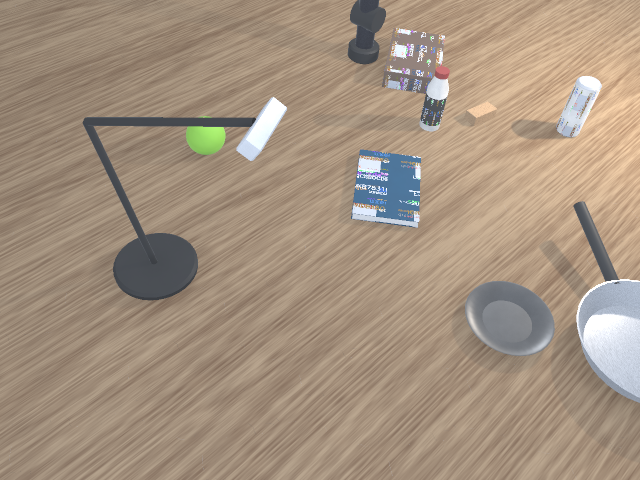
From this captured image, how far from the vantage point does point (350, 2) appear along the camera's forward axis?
1.729 meters

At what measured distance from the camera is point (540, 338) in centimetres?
100.3

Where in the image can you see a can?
[578,106]

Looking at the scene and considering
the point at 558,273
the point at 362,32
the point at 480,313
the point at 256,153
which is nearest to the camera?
the point at 256,153

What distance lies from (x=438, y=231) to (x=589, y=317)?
0.306 m

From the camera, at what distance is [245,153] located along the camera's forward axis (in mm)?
725

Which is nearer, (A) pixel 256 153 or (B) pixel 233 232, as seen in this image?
(A) pixel 256 153

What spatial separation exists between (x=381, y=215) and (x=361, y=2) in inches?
22.80

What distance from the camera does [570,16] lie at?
1751 mm

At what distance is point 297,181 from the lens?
1.232m

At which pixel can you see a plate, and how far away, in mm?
(509, 318), 1036 mm

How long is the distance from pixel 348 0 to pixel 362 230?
888 mm

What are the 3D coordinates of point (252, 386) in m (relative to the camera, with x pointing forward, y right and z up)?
(0.929, -0.104, -0.226)

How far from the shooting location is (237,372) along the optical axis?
943 mm

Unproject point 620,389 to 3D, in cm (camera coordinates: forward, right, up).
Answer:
(92.9, 46.4, -23.1)

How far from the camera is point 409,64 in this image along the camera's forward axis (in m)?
1.455

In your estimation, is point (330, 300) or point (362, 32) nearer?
point (330, 300)

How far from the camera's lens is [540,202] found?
4.050ft

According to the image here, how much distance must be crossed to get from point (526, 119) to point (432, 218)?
424mm
